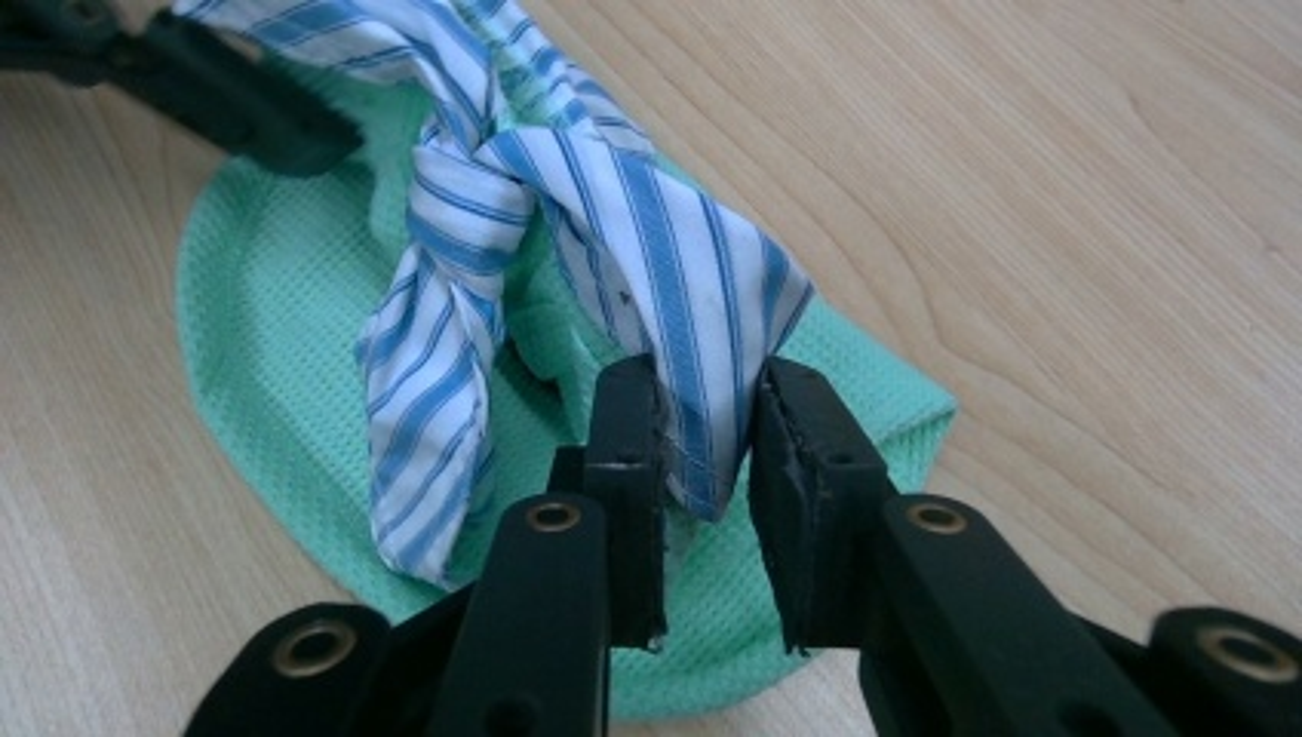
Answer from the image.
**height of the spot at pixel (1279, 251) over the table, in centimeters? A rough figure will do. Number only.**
0

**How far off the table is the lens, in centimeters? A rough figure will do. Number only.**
15

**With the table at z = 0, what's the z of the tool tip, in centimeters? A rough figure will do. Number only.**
4

